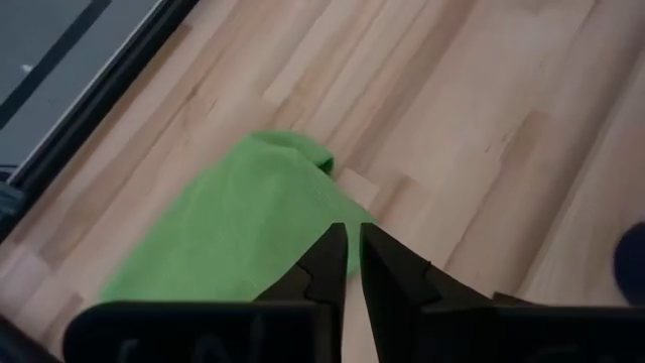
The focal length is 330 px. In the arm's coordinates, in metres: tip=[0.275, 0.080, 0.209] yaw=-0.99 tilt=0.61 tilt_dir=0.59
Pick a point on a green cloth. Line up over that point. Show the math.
Green cloth: pixel (242, 242)
Going straight down, the gripper lands at: (337, 261)
Error right in the picture: about -0.083 m
Error up in the picture: about 0.015 m
Picture right, in the arm's axes = (cos(yaw), sin(yaw)) = (cos(-0.99), sin(-0.99)) = (0.549, -0.836)
Picture up, in the arm's axes = (-sin(yaw), cos(yaw)) = (0.836, 0.549)
Move = error right * picture right + error up * picture up = -0.083 * (0.549, -0.836) + 0.015 * (0.836, 0.549) = (-0.033, 0.078) m
New position = tip + move = (0.275, 0.080) + (-0.033, 0.078) = (0.242, 0.158) m
Distance to move = sqrt((-0.033)^2 + 0.078^2) = 0.085 m
Lined up before moving (within 0.02 m)? 0.085 >= 0.02, so no
